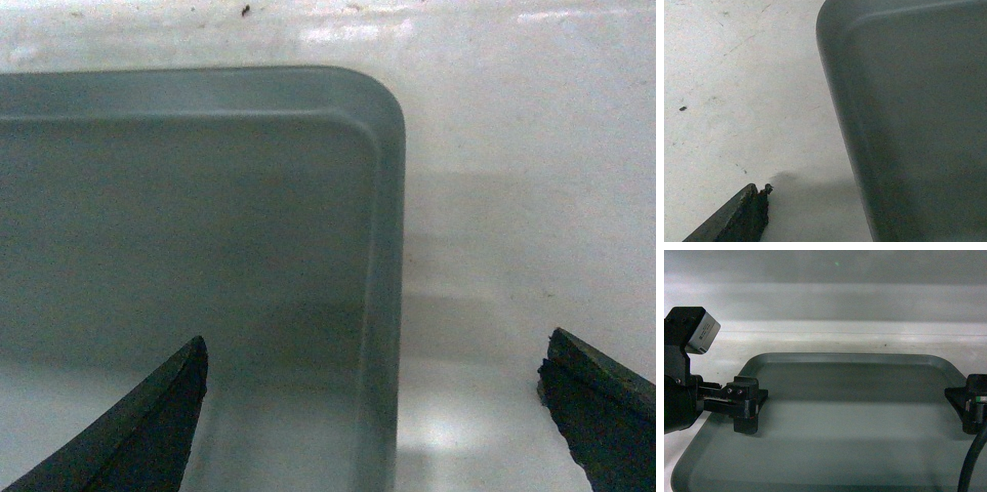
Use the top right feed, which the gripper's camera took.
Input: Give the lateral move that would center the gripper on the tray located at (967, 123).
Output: Right by 3.5cm.
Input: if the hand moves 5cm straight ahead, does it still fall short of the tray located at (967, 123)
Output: No.
